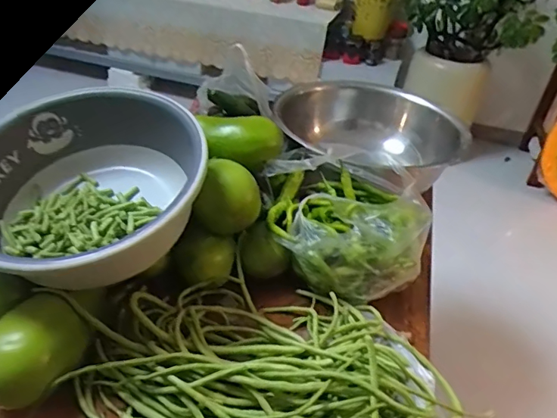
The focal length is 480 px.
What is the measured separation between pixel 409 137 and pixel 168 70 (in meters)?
1.716

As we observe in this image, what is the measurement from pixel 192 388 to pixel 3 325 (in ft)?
0.681

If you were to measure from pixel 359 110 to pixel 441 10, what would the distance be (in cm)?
105.8

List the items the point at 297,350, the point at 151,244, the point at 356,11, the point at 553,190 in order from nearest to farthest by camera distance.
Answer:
1. the point at 151,244
2. the point at 297,350
3. the point at 553,190
4. the point at 356,11

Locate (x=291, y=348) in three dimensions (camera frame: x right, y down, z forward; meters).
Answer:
(0.016, 0.167, 0.579)

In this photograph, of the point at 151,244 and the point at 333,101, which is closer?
the point at 151,244

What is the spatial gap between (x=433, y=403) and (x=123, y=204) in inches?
17.82

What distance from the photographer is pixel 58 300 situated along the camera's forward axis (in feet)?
1.772

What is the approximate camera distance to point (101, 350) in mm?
563

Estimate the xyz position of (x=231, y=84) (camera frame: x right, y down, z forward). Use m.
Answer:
(-0.093, -0.244, 0.944)

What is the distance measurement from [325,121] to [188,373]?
2.130 feet

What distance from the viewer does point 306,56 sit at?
213.0 centimetres

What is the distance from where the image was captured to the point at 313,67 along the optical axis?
2.176 meters

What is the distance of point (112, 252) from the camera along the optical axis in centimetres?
47.3

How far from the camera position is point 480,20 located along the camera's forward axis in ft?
6.032

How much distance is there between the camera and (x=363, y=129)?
103.9 cm

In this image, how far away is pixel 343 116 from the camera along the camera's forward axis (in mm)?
1038

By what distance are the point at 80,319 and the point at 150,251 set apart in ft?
0.376

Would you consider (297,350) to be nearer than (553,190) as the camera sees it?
Yes

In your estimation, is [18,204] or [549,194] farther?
[549,194]

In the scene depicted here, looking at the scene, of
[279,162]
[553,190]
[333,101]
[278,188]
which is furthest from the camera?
[553,190]

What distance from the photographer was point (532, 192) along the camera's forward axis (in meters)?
2.268

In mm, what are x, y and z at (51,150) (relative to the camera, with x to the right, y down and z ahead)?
(-330, -85, 684)
